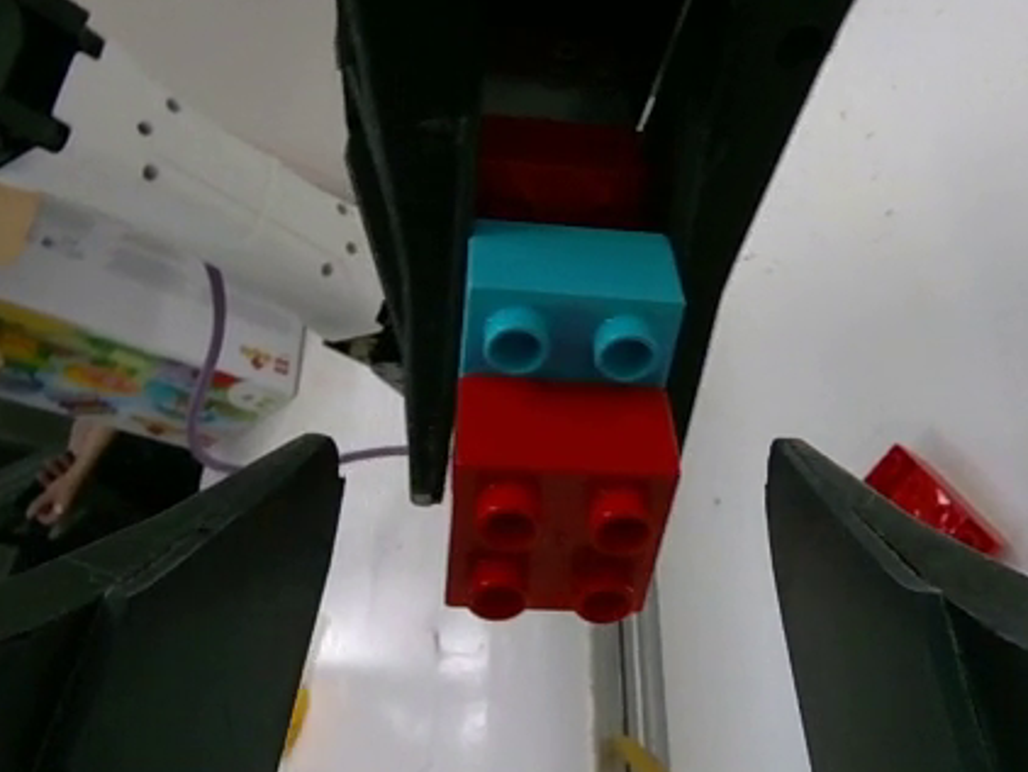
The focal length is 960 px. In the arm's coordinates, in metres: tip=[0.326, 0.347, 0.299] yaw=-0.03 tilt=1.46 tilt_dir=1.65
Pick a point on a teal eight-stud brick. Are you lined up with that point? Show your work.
Teal eight-stud brick: at (568, 303)
Where the gripper would land if it went straight down: (548, 454)
Gap right in the image ~ 0.019 m
Gap up in the image ~ 0.014 m
Image right, in the arm's axes = (cos(yaw), sin(yaw)) = (cos(-0.03), sin(-0.03)) = (1.000, -0.030)
Image up, in the arm's axes = (-sin(yaw), cos(yaw)) = (0.030, 1.000)
Move = gap right * image right + gap up * image up = 0.019 * (1.000, -0.030) + 0.014 * (0.030, 1.000) = (0.019, 0.013) m
Goal = tip + move = (0.326, 0.347) + (0.019, 0.013) = (0.345, 0.360) m
Length of the move = sqrt(0.019**2 + 0.013**2) = 0.023 m
Lined up (within 0.02 m)? 0.023 >= 0.02, so no
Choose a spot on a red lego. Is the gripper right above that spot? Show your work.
Red lego: at (561, 466)
Where the gripper would land if it went straight down: (548, 454)
Gap right in the image ~ 0.013 m
Gap up in the image ~ -0.009 m
Image right, in the arm's axes = (cos(yaw), sin(yaw)) = (cos(-0.03), sin(-0.03)) = (1.000, -0.030)
Image up, in the arm's axes = (-sin(yaw), cos(yaw)) = (0.030, 1.000)
Move = gap right * image right + gap up * image up = 0.013 * (1.000, -0.030) + (-0.009) * (0.030, 1.000) = (0.013, -0.009) m
Goal = tip + move = (0.326, 0.347) + (0.013, -0.009) = (0.339, 0.338) m
Length of the move = sqrt(0.013**2 + (-0.009)**2) = 0.016 m
Lined up (within 0.02 m)? 0.016 < 0.02, so yes
